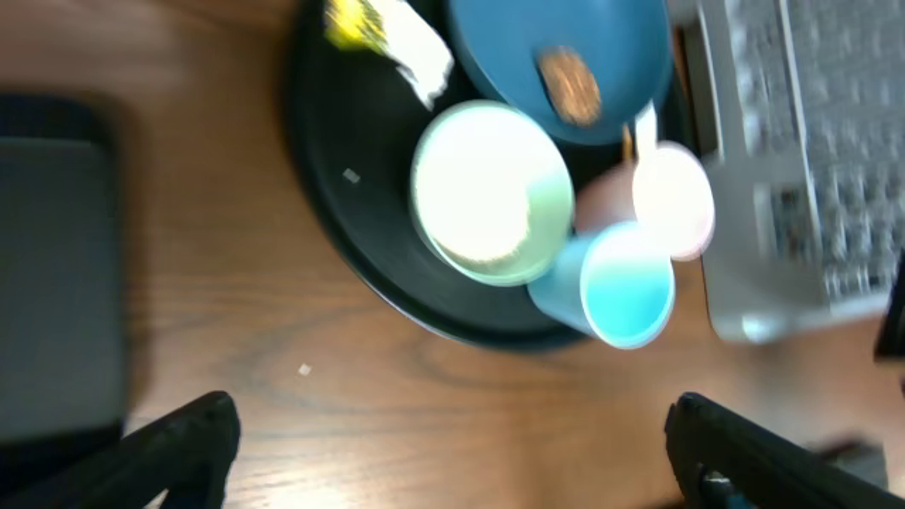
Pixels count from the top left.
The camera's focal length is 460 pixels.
You point straight at the round black tray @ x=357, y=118 after moving 68 millimetres to the left and 18 millimetres up.
Ignoring sideways offset, the round black tray is ahead of the fingertips along the gripper's axis by 255 millimetres.
